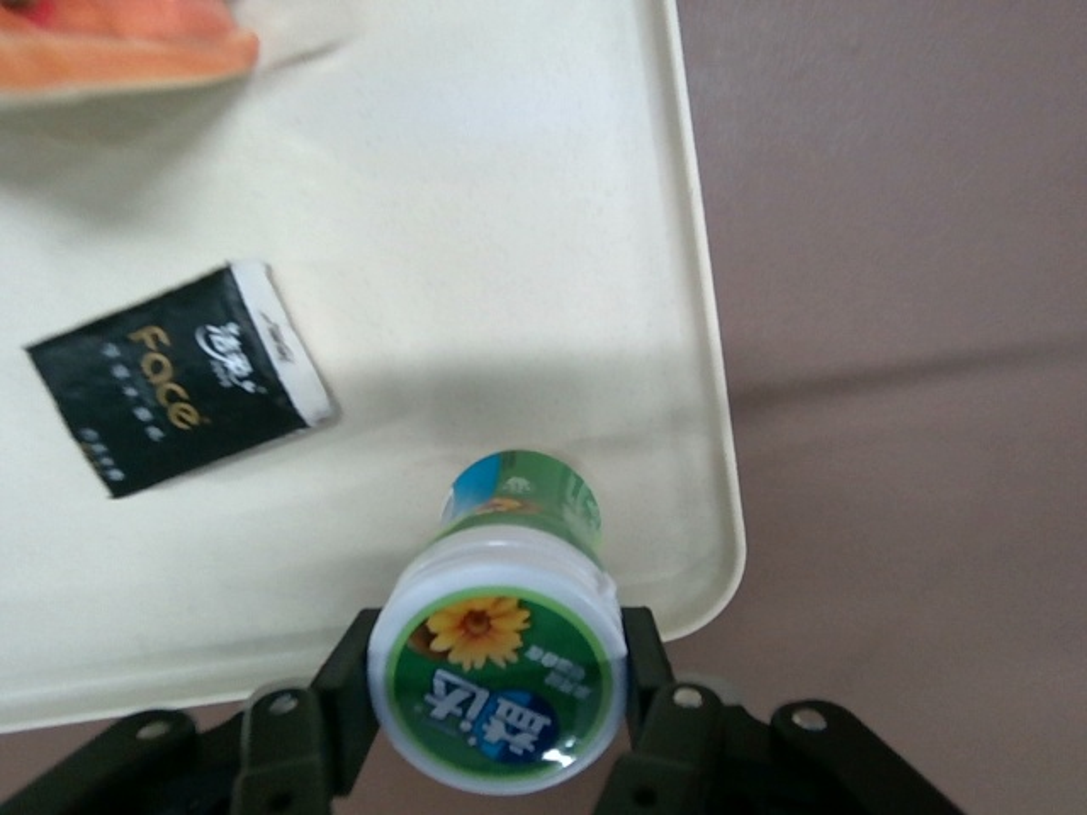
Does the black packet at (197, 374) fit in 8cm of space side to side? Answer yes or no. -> Yes.
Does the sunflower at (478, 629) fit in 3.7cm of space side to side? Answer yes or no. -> Yes.
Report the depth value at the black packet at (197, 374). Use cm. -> Somewhere near 20.6cm.
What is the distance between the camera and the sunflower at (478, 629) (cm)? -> 12.7cm from the camera.
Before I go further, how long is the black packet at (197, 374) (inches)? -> About 3.1in, I think.
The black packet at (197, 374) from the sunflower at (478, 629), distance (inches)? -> Around 5.4in, point to point.
